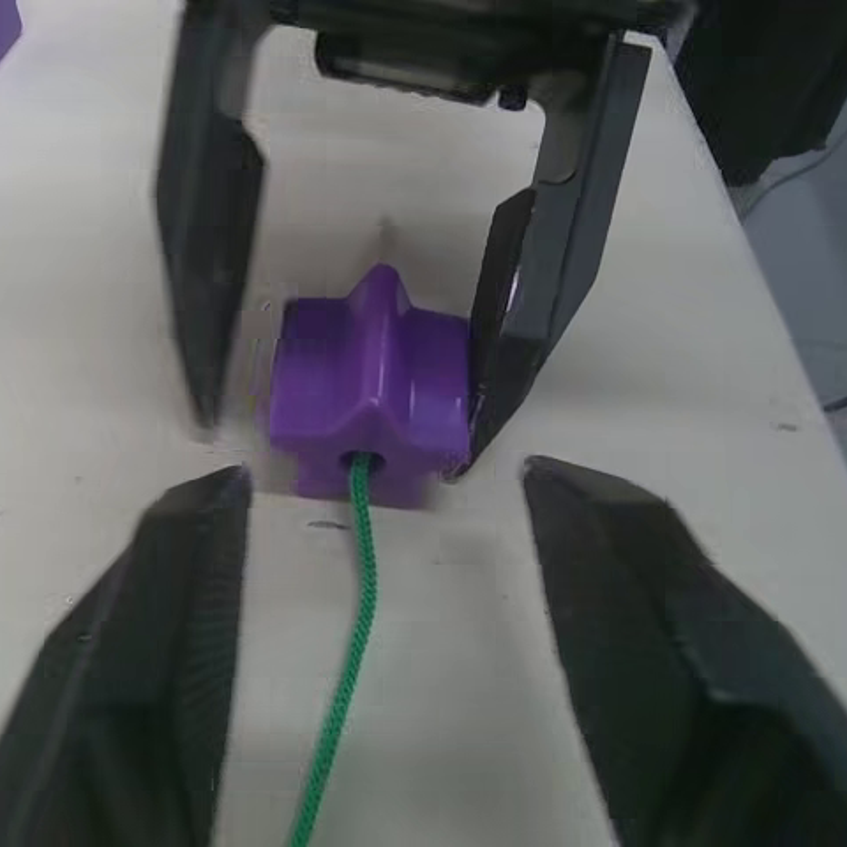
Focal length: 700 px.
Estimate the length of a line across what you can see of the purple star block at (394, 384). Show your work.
Real size ~ 3.2 cm
Opposite edges: (270, 384), (468, 384)
Apparent size = 468 - 270 = 198 px
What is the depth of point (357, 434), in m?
0.11
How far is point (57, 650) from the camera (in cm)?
6.4
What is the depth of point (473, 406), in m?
0.11
